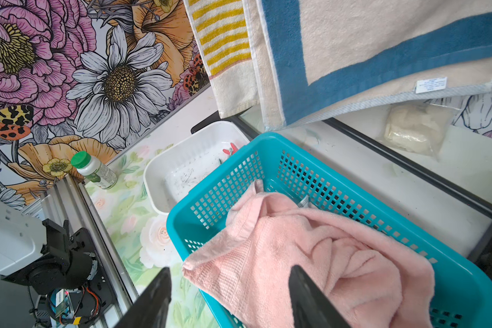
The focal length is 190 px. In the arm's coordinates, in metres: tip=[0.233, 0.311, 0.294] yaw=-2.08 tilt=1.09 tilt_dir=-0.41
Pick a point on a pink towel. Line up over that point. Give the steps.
Pink towel: at (374, 278)
Where the gripper would land: (260, 298)
Gap right in the picture ≈ 0.148 m
Gap up in the picture ≈ 0.018 m
Picture right, in the arm's axes = (cos(yaw), sin(yaw)) = (cos(-2.08), sin(-2.08)) = (-0.487, -0.873)
Picture up, in the arm's axes = (-sin(yaw), cos(yaw)) = (0.873, -0.487)
Move = gap right * picture right + gap up * picture up = 0.148 * (-0.487, -0.873) + 0.018 * (0.873, -0.487) = (-0.056, -0.138) m
Target = tip + move = (0.233, 0.311) + (-0.056, -0.138) = (0.177, 0.173) m
Length of the move = sqrt((-0.056)^2 + (-0.138)^2) = 0.149 m
Already lined up (within 0.02 m)? 0.149 >= 0.02, so no
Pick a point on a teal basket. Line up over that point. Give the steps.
Teal basket: at (306, 181)
Where the gripper would land: (260, 298)
Gap right in the picture ≈ 0.098 m
Gap up in the picture ≈ 0.169 m
Picture right, in the arm's axes = (cos(yaw), sin(yaw)) = (cos(-2.08), sin(-2.08)) = (-0.487, -0.873)
Picture up, in the arm's axes = (-sin(yaw), cos(yaw)) = (0.873, -0.487)
Move = gap right * picture right + gap up * picture up = 0.098 * (-0.487, -0.873) + 0.169 * (0.873, -0.487) = (0.100, -0.168) m
Target = tip + move = (0.233, 0.311) + (0.100, -0.168) = (0.333, 0.143) m
Length of the move = sqrt(0.100^2 + (-0.168)^2) = 0.196 m
Already lined up (within 0.02 m)? 0.196 >= 0.02, so no
